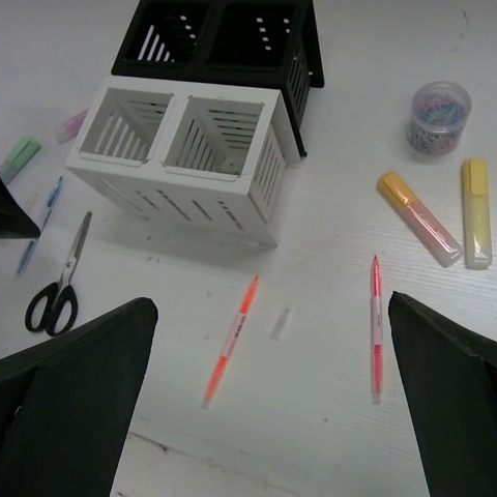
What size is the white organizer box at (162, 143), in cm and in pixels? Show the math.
True size: about 20.5 cm
Opposite edges: (81, 127), (284, 169)
Size in pixels = sqrt((284 - 81)^2 + (169 - 127)^2) = 207 px
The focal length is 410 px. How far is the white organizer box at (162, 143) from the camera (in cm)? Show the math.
Depth = focal length * true size / size in pixels = 410 * 20.5 / 207 = 40.6 cm
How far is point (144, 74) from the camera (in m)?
0.401
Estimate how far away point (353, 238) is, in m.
0.444
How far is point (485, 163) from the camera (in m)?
0.427
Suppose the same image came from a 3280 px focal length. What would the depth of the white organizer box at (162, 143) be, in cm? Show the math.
Depth = focal length * true size / size in pixels = 3280 * 20.5 / 207 = 324.8 cm
